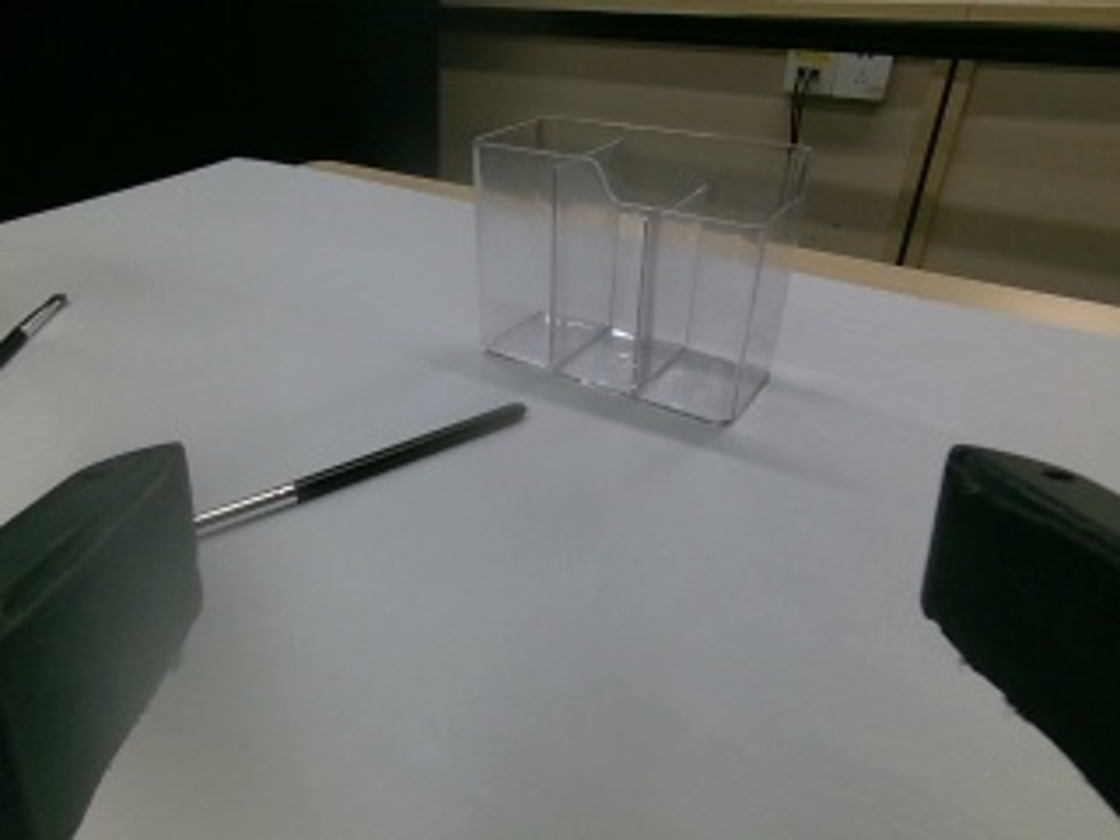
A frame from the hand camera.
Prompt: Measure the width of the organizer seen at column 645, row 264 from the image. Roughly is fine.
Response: 0.13 m

